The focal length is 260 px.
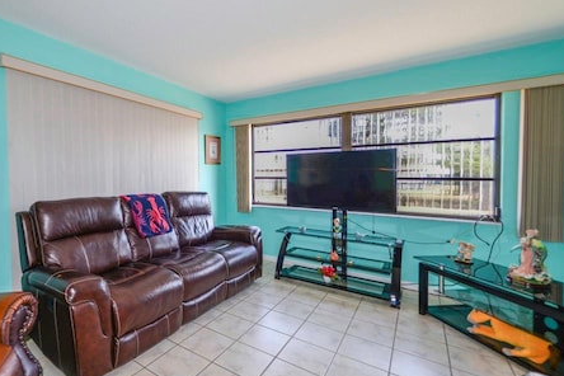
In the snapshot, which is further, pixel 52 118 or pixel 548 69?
pixel 548 69

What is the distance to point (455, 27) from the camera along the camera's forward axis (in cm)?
230

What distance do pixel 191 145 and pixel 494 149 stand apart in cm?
335

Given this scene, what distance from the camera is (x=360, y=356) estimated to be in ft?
6.55

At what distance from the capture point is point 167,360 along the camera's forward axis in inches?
67.7

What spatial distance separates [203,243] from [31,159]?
1814 mm

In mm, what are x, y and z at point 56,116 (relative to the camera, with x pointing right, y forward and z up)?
(-1985, 1944, 628)

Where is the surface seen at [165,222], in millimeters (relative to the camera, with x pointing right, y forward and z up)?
(-1215, 2549, -349)

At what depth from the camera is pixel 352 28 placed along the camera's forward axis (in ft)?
7.17

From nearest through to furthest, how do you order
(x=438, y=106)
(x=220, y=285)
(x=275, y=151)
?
(x=220, y=285) → (x=438, y=106) → (x=275, y=151)

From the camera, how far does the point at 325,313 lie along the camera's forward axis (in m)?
2.55

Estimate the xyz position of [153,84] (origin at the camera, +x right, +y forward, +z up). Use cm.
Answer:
(-157, 284, 125)

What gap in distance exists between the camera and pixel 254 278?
2.99 metres

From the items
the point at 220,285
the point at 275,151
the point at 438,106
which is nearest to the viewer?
the point at 220,285

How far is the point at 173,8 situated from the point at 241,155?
2427 mm

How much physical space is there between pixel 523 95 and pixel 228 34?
2.70 meters

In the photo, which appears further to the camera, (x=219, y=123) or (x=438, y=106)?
(x=219, y=123)

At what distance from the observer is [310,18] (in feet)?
6.51

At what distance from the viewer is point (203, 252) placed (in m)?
2.47

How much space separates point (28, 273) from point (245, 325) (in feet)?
5.30

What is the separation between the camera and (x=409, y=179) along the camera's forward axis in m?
3.29

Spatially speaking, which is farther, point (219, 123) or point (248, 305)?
point (219, 123)

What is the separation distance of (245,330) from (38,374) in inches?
53.2
